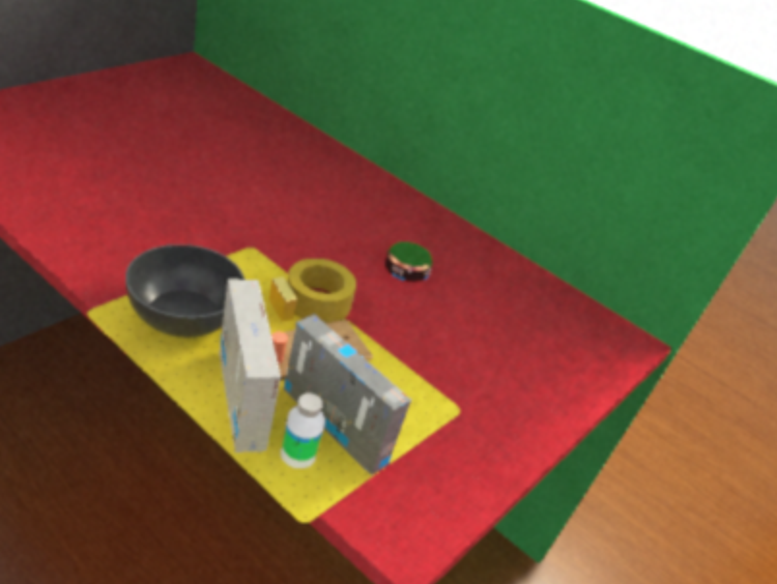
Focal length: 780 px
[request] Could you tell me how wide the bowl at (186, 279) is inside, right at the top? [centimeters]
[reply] 17.1 centimeters.
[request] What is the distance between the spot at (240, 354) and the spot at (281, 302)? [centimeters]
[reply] 27.1 centimeters.
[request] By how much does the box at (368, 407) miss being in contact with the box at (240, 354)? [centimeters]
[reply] 4.2 centimeters.
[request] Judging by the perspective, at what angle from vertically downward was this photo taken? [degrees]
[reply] 54 degrees.
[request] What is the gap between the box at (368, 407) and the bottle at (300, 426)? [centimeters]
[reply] 3.6 centimeters.
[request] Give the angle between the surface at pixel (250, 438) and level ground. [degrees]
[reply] 90 degrees.
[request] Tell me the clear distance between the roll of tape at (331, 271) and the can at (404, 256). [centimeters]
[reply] 11.2 centimeters.
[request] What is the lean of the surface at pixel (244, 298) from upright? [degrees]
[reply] 89 degrees.
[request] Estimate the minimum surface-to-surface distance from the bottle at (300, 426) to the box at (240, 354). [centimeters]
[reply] 2.0 centimeters.
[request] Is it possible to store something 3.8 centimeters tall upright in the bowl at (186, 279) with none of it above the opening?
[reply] Yes.
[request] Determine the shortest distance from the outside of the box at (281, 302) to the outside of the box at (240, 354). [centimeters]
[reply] 9.8 centimeters.
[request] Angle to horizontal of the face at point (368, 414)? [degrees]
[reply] 90 degrees.
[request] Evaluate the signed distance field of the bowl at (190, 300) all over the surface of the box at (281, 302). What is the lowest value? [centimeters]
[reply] 6.0 centimeters.
